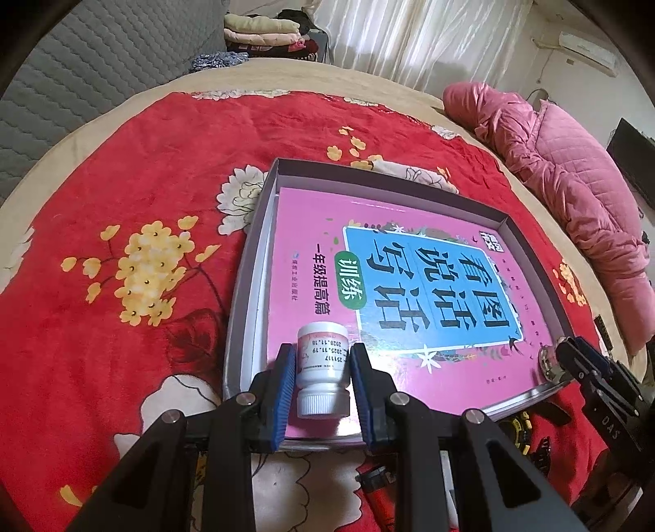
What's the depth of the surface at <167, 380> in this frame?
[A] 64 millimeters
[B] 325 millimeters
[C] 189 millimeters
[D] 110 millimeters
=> [D]
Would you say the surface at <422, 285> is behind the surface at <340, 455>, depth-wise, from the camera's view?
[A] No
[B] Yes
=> [B]
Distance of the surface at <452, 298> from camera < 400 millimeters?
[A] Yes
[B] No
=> [A]
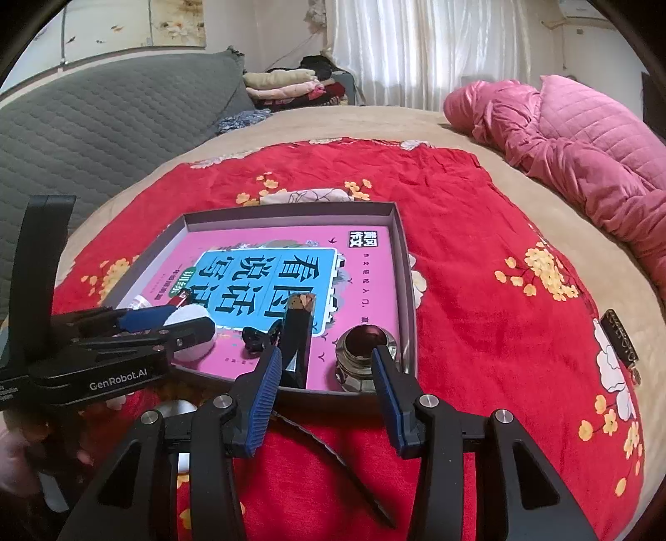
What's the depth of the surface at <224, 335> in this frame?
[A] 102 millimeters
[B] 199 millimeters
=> [B]
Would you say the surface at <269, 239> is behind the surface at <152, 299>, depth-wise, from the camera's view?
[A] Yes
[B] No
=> [A]
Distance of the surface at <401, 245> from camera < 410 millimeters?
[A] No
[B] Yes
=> [B]
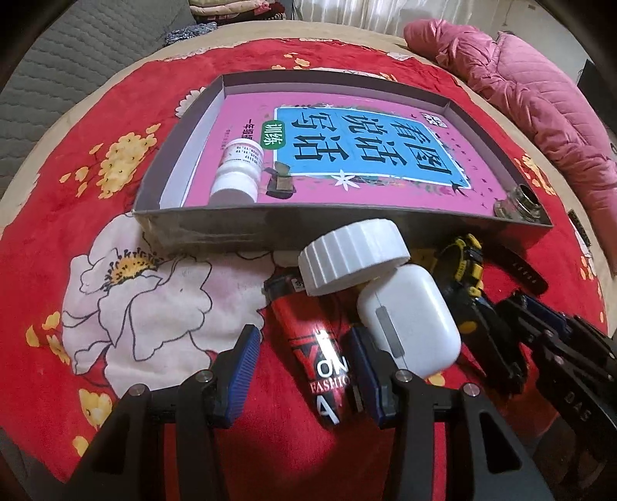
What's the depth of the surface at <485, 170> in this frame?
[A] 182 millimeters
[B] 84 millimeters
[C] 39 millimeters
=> [A]
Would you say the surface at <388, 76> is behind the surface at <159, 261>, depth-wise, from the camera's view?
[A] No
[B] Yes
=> [B]
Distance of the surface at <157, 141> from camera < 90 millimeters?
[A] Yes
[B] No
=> [B]
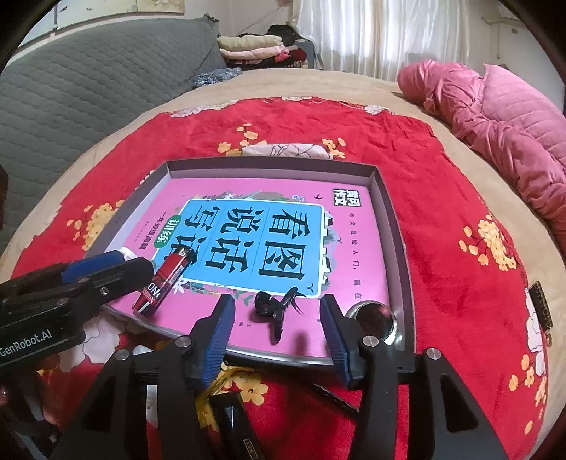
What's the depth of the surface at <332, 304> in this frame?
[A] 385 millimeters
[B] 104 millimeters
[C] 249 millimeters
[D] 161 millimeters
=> [B]
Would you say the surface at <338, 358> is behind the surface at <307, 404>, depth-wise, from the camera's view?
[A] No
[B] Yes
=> [A]
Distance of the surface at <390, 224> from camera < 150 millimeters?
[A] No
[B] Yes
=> [A]
